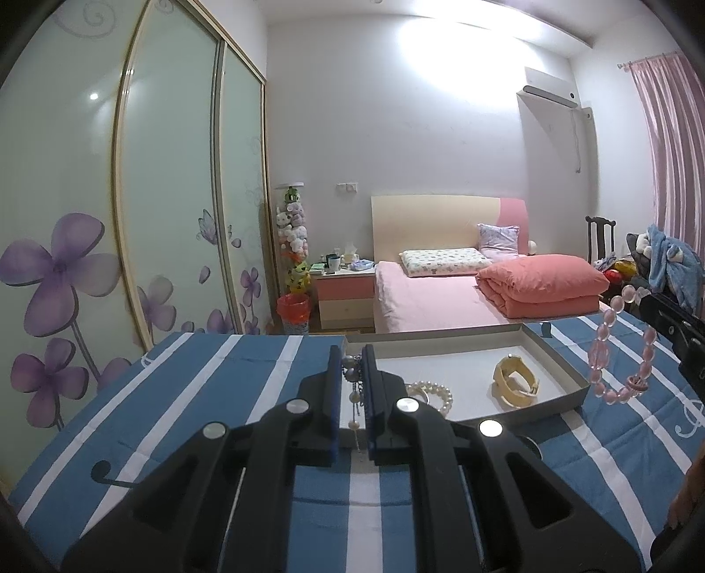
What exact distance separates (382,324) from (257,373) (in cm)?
114.2

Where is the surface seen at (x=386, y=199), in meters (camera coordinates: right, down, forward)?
(0.286, -0.728, 2.149)

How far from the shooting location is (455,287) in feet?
5.29

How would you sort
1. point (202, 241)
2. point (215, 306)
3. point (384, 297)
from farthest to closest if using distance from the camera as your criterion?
1. point (384, 297)
2. point (215, 306)
3. point (202, 241)

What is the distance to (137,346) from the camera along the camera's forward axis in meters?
0.71

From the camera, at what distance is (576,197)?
2061mm

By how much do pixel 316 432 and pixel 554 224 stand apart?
119.35 inches

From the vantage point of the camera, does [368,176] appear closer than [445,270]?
No

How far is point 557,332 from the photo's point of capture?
43.2cm

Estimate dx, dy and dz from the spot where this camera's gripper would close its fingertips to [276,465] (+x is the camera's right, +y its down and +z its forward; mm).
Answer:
(-18, 9, -76)

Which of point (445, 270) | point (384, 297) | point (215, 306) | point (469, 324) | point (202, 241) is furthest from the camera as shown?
point (445, 270)

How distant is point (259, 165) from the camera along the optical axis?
6.537 feet

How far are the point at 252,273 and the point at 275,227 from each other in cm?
57.6

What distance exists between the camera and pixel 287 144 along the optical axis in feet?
6.82

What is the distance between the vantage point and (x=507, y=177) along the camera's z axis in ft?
6.81

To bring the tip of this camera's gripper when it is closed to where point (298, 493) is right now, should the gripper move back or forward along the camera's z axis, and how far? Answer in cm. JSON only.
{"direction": "forward", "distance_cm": 6.4}

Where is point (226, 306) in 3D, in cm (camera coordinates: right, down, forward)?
(-75.3, 11.9, 150.6)

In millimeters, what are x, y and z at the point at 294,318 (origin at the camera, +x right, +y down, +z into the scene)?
(-438, 239, 2013)

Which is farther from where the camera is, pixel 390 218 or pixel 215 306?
pixel 390 218

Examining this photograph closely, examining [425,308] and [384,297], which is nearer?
[425,308]

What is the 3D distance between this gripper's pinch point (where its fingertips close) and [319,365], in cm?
29.9

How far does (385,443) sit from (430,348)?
0.38 meters

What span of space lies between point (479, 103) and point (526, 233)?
1314 mm

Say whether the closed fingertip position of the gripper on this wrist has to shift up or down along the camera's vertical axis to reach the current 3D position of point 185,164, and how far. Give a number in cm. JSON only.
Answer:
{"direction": "up", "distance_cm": 63.5}

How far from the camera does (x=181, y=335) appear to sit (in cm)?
52.0

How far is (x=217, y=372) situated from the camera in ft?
1.29

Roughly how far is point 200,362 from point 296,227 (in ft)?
5.88
